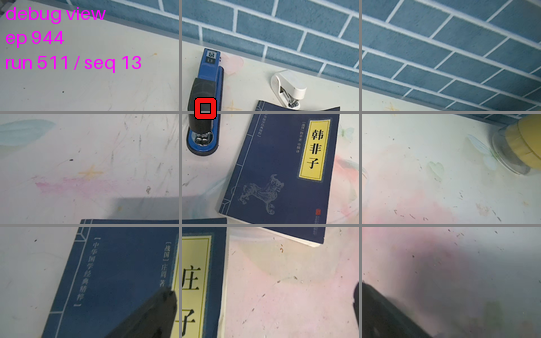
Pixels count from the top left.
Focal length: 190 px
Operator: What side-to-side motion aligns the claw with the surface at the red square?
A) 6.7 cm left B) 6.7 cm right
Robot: A
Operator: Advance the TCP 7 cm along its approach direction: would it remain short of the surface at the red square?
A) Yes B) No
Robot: A
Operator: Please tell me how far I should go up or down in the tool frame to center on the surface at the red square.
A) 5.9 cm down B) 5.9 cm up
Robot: B
